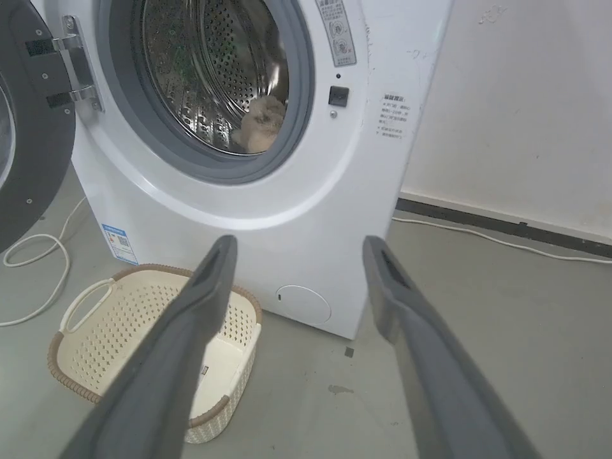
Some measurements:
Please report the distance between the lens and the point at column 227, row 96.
approx. 82.2 centimeters
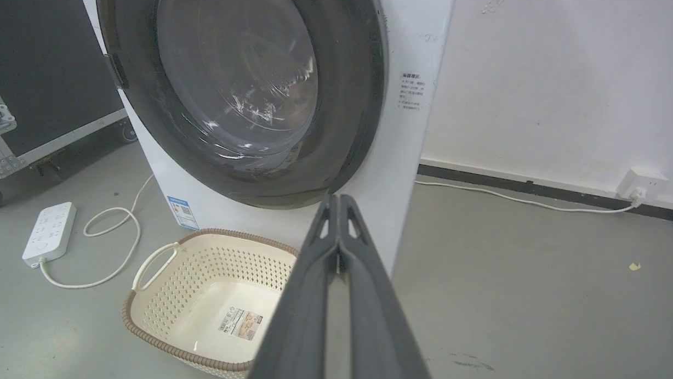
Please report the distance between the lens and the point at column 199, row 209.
approx. 67.5 centimeters
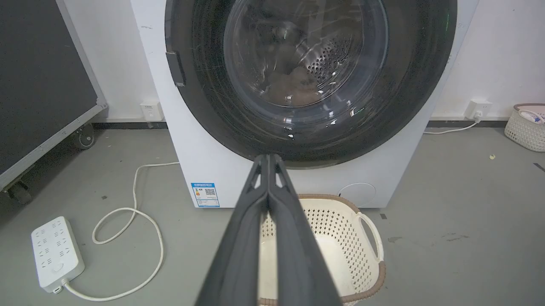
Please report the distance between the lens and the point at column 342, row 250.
approx. 55.9 centimeters
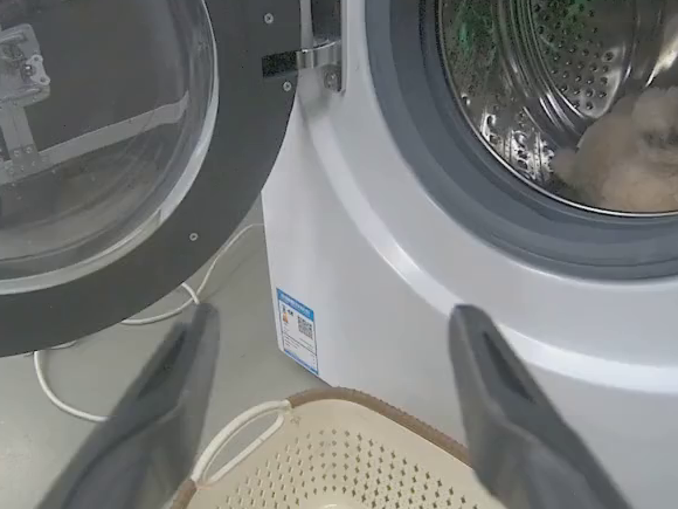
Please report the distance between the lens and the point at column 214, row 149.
approx. 46.2 centimeters
